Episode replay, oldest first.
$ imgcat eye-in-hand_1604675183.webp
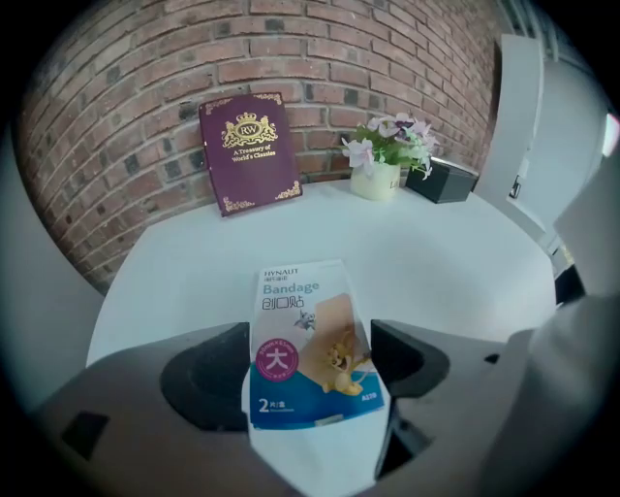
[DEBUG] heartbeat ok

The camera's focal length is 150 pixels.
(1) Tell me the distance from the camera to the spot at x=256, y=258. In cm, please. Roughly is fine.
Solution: ~19 cm
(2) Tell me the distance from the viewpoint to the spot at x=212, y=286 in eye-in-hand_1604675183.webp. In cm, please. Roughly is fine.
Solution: ~16 cm
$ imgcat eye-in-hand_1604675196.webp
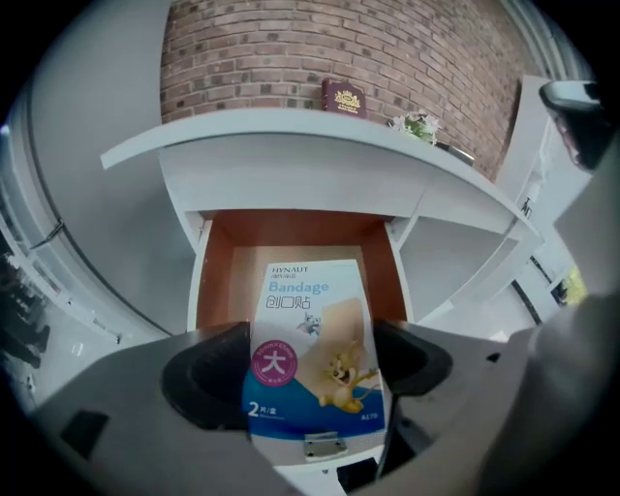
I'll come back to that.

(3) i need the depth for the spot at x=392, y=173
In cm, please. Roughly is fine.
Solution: ~13 cm
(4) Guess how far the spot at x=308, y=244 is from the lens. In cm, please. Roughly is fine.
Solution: ~30 cm
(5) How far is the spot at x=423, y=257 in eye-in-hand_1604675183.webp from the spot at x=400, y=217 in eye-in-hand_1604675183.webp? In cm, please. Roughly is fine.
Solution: ~10 cm
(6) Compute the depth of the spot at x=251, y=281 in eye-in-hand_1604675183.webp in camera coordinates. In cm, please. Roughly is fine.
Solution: ~16 cm
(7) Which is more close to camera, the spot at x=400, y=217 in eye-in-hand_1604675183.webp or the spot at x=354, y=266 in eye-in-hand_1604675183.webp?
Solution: the spot at x=354, y=266 in eye-in-hand_1604675183.webp
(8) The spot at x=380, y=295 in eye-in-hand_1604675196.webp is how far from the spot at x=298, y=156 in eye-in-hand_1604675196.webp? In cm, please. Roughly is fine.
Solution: ~25 cm
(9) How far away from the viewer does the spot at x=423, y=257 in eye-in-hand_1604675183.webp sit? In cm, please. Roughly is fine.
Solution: ~18 cm
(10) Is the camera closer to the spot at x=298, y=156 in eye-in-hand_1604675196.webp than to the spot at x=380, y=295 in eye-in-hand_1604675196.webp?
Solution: yes
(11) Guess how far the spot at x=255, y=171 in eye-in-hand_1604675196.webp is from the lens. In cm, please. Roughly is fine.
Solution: ~12 cm
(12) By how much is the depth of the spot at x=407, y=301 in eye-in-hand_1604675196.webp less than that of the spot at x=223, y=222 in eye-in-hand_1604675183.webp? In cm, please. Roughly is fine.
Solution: 7 cm
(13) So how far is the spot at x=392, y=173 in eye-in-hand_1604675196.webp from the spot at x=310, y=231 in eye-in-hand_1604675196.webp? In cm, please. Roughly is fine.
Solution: ~16 cm
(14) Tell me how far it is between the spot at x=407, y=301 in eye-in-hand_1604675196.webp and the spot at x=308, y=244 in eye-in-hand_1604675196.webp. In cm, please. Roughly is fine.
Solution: ~20 cm
